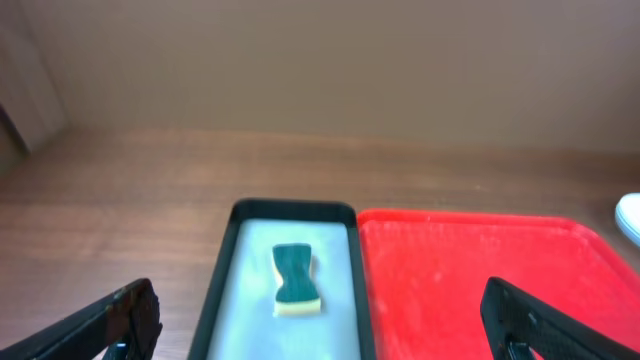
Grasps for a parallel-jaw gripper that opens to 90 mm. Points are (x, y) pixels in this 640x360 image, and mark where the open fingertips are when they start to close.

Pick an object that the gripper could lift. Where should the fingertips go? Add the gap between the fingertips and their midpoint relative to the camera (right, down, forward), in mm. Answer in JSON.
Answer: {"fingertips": [[267, 284], [318, 278]], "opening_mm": 67, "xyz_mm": [-36, 132, 426]}

